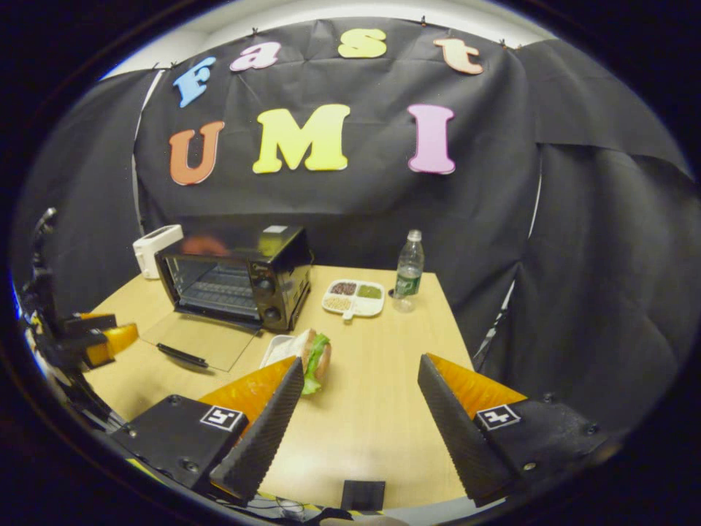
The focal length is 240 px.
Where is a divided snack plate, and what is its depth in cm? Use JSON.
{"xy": [342, 300], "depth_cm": 60.8}
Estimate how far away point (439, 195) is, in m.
0.700
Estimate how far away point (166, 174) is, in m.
0.729
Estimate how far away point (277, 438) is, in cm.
7.9
